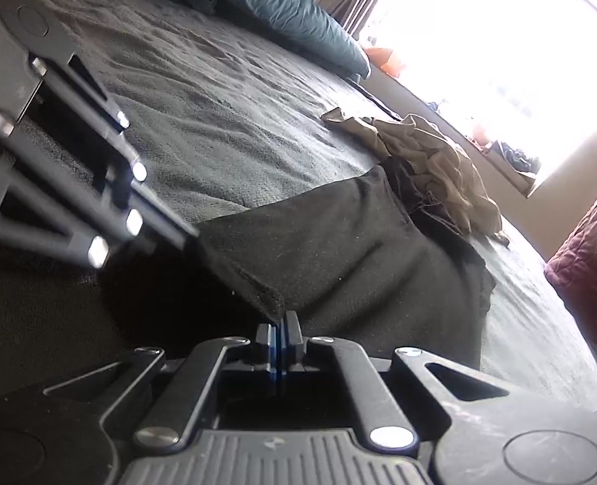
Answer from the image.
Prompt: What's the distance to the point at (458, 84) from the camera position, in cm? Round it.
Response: Depth: 247 cm.

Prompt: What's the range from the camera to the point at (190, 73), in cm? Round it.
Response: 47 cm from the camera.

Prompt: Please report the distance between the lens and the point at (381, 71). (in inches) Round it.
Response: The camera is 84 in from the point at (381, 71).

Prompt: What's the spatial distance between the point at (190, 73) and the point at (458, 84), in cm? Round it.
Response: Around 254 cm.

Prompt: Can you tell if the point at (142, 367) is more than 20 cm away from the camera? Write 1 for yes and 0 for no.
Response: 0

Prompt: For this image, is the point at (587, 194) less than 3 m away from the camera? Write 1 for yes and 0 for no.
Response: 1

